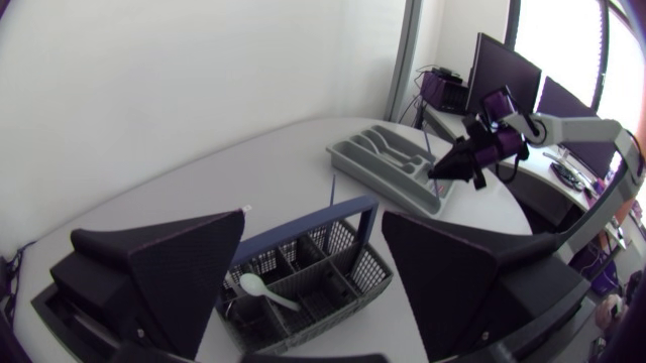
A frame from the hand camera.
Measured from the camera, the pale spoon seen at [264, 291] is 0.240 metres away.
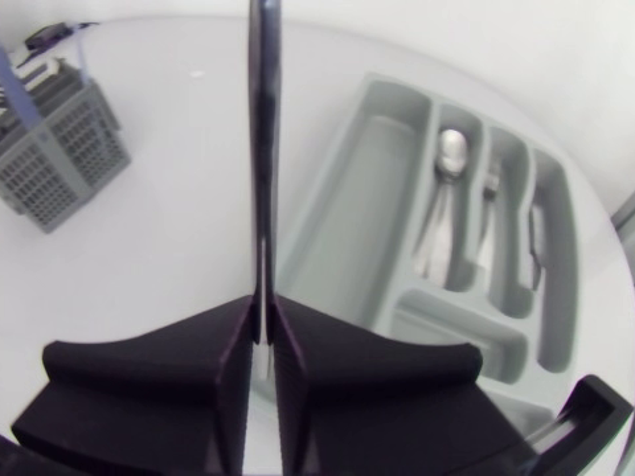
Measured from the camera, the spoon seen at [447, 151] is 0.310 metres away.
